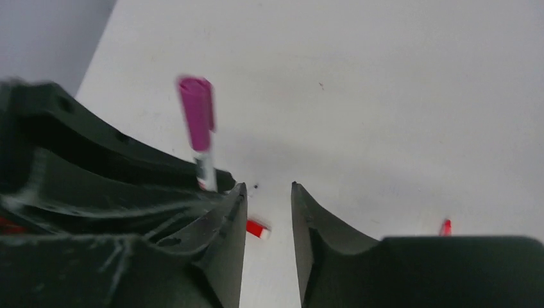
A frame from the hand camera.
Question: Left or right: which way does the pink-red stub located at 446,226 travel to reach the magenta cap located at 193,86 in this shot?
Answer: left

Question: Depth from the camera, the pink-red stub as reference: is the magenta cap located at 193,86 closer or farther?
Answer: closer

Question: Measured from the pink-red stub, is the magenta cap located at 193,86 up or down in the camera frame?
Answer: up

